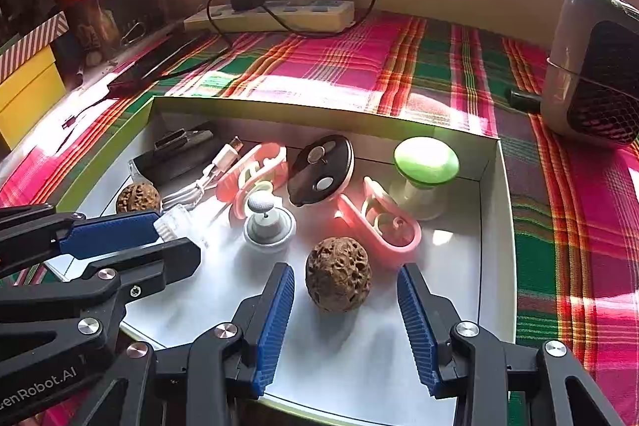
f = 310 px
(1) In terms of the image's left and right, which way does the cap at 173,222 go to reach the pitted walnut?
Solution: Right
(2) Looking at the gripper camera image, is the pitted walnut narrower than 1.8 inches? Return a boolean.
Solution: True
